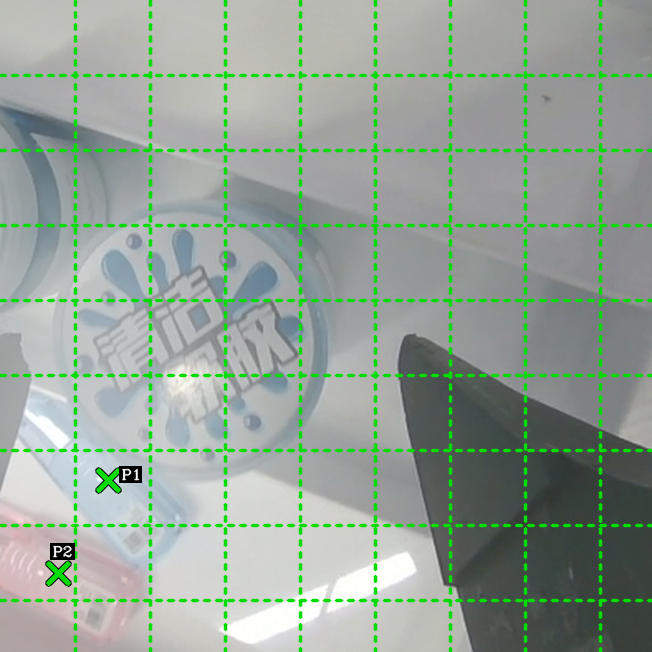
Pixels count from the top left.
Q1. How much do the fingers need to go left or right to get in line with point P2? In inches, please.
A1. Left 2.2 inches.

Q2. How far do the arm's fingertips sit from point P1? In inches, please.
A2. Approx. 3.6 inches.

